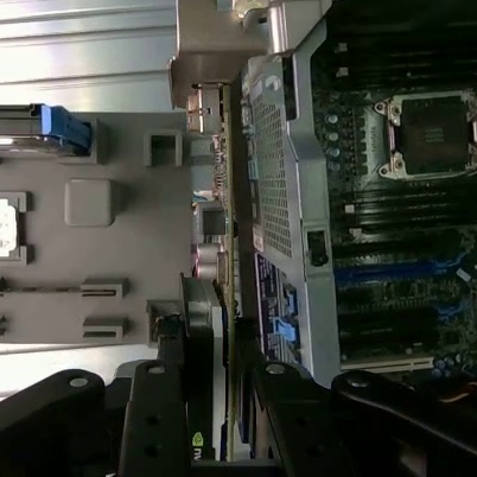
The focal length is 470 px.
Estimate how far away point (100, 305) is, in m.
0.419
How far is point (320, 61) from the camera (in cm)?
40.1
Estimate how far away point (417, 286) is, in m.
0.412
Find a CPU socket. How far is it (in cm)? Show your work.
Location: (433, 127)
Edge pixels: (427, 93), (433, 177)
Apparent span = sqrt((433 - 427)^2 + (177 - 93)^2) = 84 px
True span ≈ 7.4 cm
Depth = focal length * true span / apparent span = 470 * 7.4 / 84 = 41.4 cm
